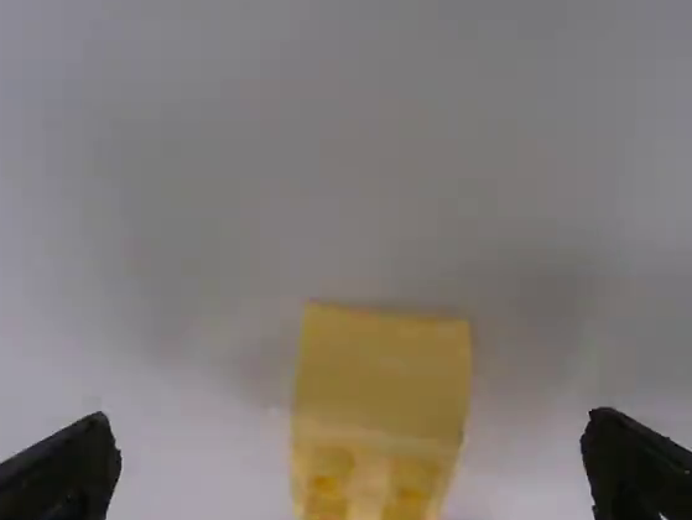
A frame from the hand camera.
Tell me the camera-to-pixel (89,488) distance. 3 inches
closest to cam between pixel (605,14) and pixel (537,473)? pixel (605,14)
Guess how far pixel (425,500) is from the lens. 4 inches
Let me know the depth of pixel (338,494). 4 inches
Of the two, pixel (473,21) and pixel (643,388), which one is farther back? pixel (643,388)
